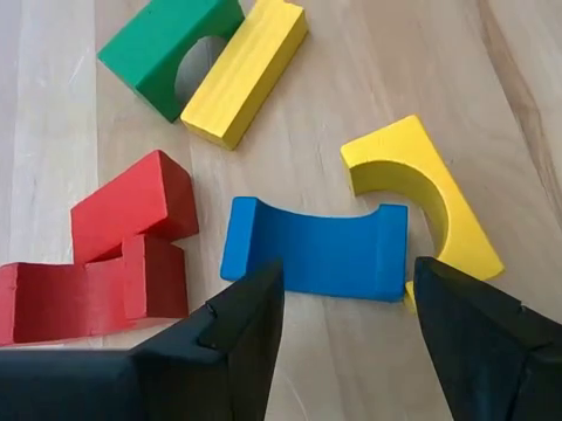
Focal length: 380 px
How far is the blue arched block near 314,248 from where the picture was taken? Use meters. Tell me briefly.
Around 0.139 meters.
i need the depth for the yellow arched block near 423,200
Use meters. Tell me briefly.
It's roughly 0.138 meters from the lens.
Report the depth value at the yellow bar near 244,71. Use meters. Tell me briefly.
Looks like 0.169 meters.
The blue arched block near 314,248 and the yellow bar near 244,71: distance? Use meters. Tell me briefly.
Straight line: 0.086 meters.
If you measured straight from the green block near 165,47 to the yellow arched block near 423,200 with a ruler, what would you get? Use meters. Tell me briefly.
Roughly 0.123 meters in a straight line.
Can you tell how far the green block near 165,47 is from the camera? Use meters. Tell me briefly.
0.163 meters.
